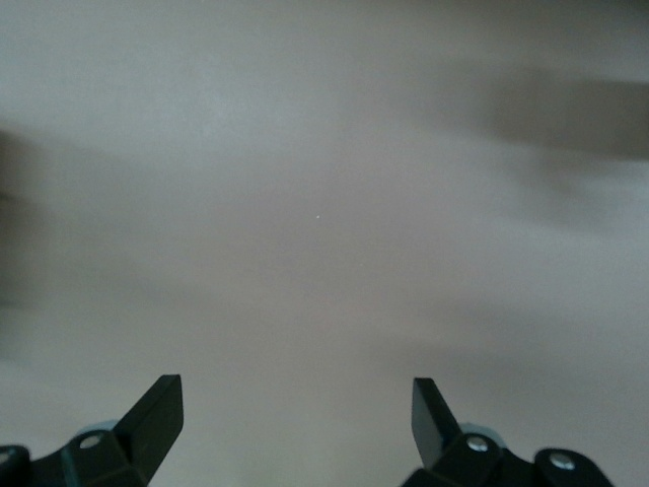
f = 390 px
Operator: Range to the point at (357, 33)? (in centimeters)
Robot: About 51.4 centimeters.
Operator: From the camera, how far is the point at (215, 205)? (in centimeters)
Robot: About 56.4 centimeters.
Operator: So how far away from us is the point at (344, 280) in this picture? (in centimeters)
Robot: About 56.6 centimeters.
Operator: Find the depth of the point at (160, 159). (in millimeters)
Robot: About 560 millimeters.
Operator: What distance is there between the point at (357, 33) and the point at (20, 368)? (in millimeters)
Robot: About 727 millimeters.
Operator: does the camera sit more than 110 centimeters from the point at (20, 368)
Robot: Nope.
